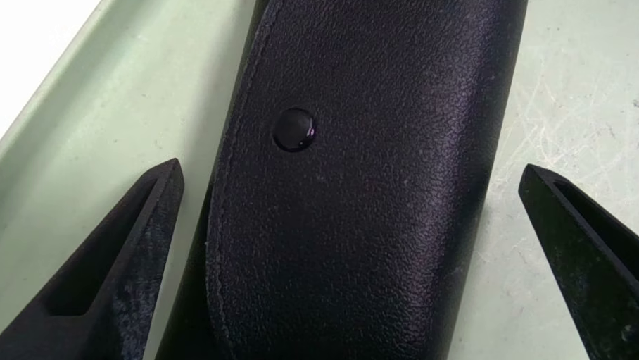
Measured from the camera, the spot at pixel <118, 34> is 13.6 centimetres away.
Judging by eye, the spot at pixel <260, 86> is 11.0 centimetres from the camera.
The distance between the lens and the spot at pixel <487, 129> is 10.9 centimetres.
